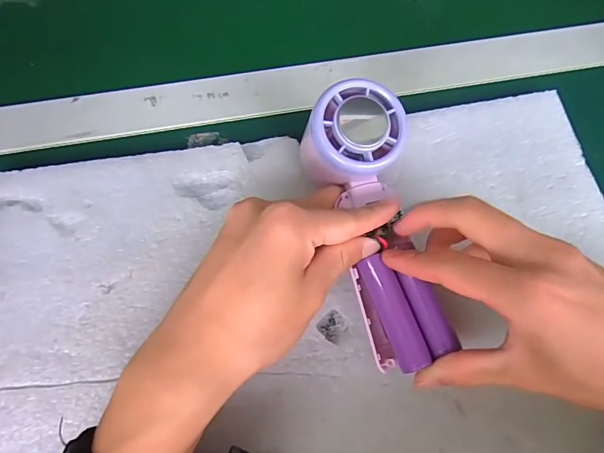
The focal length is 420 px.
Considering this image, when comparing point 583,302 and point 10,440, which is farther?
point 10,440

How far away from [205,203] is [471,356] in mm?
186

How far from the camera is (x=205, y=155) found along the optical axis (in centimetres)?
29.4

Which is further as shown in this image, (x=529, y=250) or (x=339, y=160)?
(x=339, y=160)

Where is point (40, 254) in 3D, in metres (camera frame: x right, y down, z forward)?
(-0.166, 0.018, 0.268)

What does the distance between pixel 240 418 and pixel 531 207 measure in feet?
0.745

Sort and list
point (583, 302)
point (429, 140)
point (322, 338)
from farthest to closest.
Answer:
point (429, 140), point (322, 338), point (583, 302)

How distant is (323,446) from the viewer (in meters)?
0.237

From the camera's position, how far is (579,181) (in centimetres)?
28.4

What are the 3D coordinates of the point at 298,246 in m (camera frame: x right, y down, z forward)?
(-0.002, 0.009, 0.196)

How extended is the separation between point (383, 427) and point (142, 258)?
0.178m

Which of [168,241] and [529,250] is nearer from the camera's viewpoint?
[529,250]

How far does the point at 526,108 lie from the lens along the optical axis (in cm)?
30.4

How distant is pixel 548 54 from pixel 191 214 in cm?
29.9

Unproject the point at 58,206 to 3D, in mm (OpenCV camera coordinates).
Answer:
(-162, -13, 281)

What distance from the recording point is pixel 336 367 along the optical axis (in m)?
0.252

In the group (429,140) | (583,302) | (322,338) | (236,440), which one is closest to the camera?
(583,302)

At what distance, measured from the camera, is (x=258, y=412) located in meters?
0.241

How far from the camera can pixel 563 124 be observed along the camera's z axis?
0.978 ft

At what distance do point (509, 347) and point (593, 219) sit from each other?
13.3 centimetres

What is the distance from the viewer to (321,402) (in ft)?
0.805

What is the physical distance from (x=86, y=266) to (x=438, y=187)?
236 mm

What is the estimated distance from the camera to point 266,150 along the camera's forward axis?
0.299 metres
